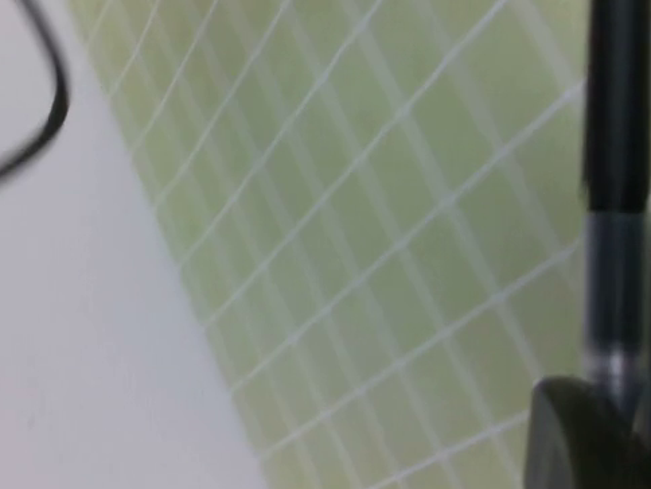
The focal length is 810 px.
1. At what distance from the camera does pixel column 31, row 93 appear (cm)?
Estimated at 63.3 centimetres.
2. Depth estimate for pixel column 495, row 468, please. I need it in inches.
Its depth is about 15.4 inches.
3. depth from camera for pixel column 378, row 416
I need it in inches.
I'd say 17.8 inches.
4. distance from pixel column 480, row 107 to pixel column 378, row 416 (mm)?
I'd say 188 millimetres.
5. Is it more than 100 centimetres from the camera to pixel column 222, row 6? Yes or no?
No.
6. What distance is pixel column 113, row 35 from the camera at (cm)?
Somewhere near 58.8 centimetres.
